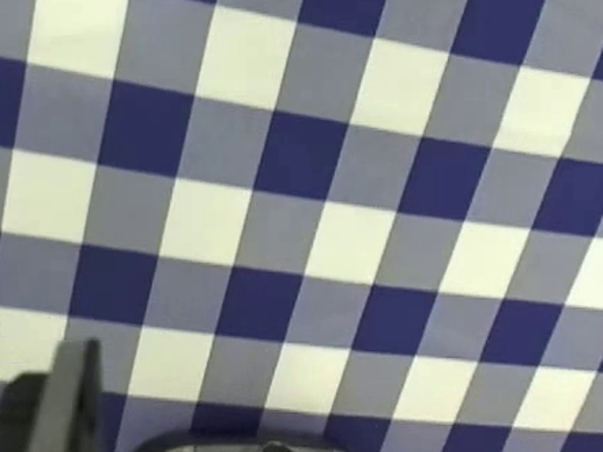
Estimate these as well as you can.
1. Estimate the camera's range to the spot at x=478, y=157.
Depth: 53.8 cm.
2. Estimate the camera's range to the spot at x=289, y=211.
Depth: 51.9 cm.
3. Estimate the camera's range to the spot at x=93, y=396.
Depth: 14.3 cm.
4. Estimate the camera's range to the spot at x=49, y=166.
Depth: 47.2 cm.
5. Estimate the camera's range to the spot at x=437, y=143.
Depth: 52.8 cm.
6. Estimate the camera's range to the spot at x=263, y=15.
Depth: 47.2 cm.
